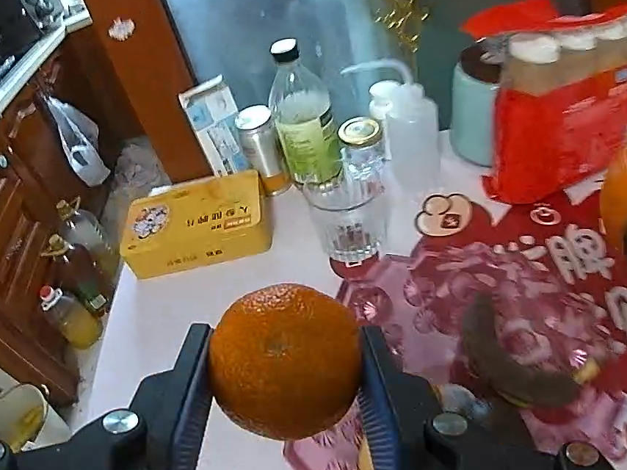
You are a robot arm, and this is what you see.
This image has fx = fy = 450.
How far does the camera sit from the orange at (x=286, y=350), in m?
Close to 0.099m.
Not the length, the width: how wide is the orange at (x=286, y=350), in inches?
Close to 1.4in.
